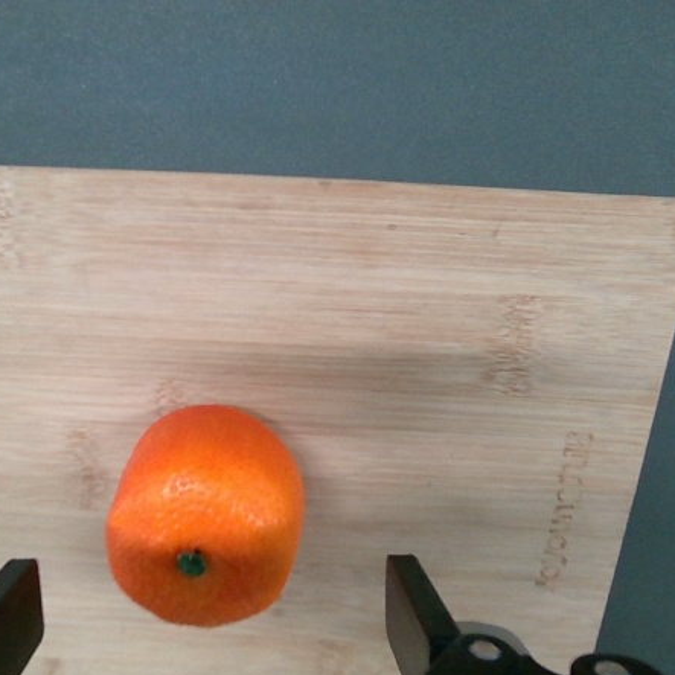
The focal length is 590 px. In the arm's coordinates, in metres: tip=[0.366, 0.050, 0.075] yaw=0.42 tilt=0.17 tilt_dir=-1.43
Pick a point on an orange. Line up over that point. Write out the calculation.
Orange: pixel (206, 514)
Going straight down, the gripper lands at: (220, 567)
Offset right in the picture ≈ -0.003 m
Offset up in the picture ≈ 0.017 m
Picture right, in the arm's axes = (cos(yaw), sin(yaw)) = (cos(0.42), sin(0.42)) = (0.913, 0.408)
Picture up, in the arm's axes = (-sin(yaw), cos(yaw)) = (-0.408, 0.913)
Move = offset right * picture right + offset up * picture up = -0.003 * (0.913, 0.408) + 0.017 * (-0.408, 0.913) = (-0.010, 0.014) m
New position = tip + move = (0.366, 0.050) + (-0.010, 0.014) = (0.356, 0.064) m
Distance to move = sqrt((-0.010)^2 + 0.014^2) = 0.017 m
Lined up already (within 0.02 m)? 0.017 < 0.02, so yes
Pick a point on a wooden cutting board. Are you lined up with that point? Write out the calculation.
Wooden cutting board: pixel (453, 349)
Going straight down, the gripper lands at: (220, 567)
Offset right in the picture ≈ 0.080 m
Offset up in the picture ≈ 0.055 m
Picture right, in the arm's axes = (cos(yaw), sin(yaw)) = (cos(0.42), sin(0.42)) = (0.913, 0.408)
Picture up, in the arm's axes = (-sin(yaw), cos(yaw)) = (-0.408, 0.913)
Move = offset right * picture right + offset up * picture up = 0.080 * (0.913, 0.408) + 0.055 * (-0.408, 0.913) = (0.051, 0.083) m
New position = tip + move = (0.366, 0.050) + (0.051, 0.083) = (0.417, 0.133) m
Distance to move = sqrt(0.051^2 + 0.083^2) = 0.097 m
Lined up (within 0.02 m)? 0.097 >= 0.02, so no
